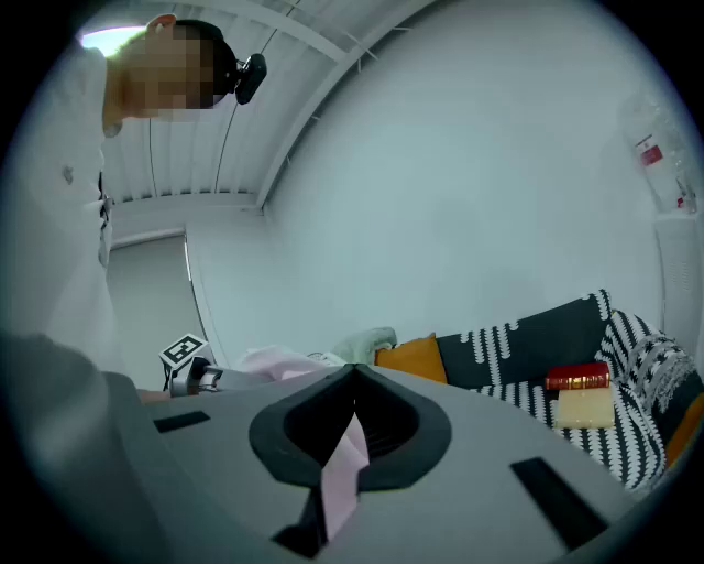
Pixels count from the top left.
Tell me the distance from the viewpoint to the point at (221,313). (in m)
Answer: 1.36 m
Compute the depth of the point at (442,297) in camera coordinates. (in m)
Answer: 0.88 m
Estimate the camera's range to the point at (334,136). (in m)
Answer: 1.17 m
Work out which of the point at (255,150) and the point at (266,182) is closer to the camera.
Answer: the point at (255,150)
Please tell me the depth of the point at (273,290) as seen from the camera. (in m)
Answer: 1.76 m
Along the viewing direction, how far away is the point at (260,292)? (in m)
Answer: 1.66 m
Estimate how far the point at (266,182) lies from the point at (273,290) in the physical scene. (in m)
Answer: 1.28 m
Between the point at (334,136) and the point at (442,297), what's the distance? (in m)
Answer: 1.54 m
